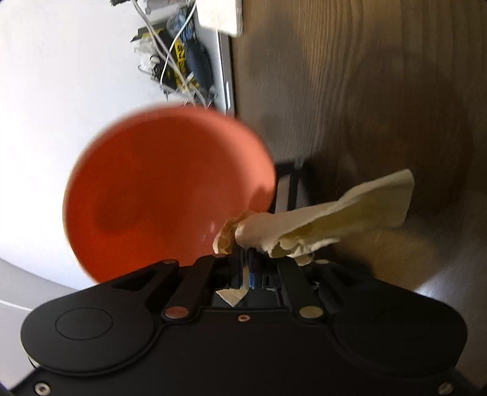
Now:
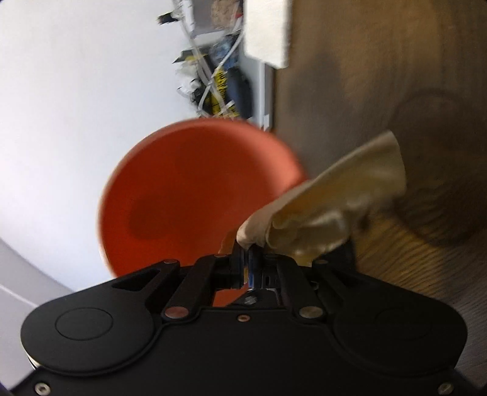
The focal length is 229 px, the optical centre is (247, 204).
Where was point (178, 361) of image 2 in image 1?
on the gripper
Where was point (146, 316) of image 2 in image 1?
on the gripper
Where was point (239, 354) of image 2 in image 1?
on the gripper
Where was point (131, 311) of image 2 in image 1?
on the gripper
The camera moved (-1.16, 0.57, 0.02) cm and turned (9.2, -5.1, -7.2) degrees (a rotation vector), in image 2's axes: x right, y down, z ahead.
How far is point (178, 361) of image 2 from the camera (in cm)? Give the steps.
In image 1: it moves with the camera, so can't triangulate
Depth ≈ 4.2 cm
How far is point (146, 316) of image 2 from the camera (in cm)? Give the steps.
In image 1: it moves with the camera, so can't triangulate
Depth ≈ 5.4 cm
